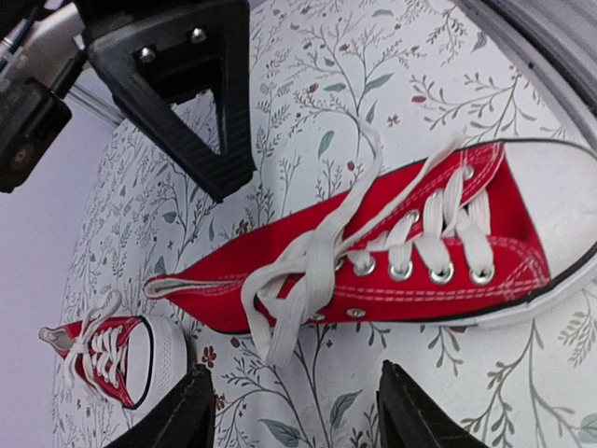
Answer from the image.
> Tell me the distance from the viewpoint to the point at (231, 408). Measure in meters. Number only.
0.190
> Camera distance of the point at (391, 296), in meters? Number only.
0.115
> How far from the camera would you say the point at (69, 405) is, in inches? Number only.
13.0
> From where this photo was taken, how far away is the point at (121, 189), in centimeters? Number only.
46.3
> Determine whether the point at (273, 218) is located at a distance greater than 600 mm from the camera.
no
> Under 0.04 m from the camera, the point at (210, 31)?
no
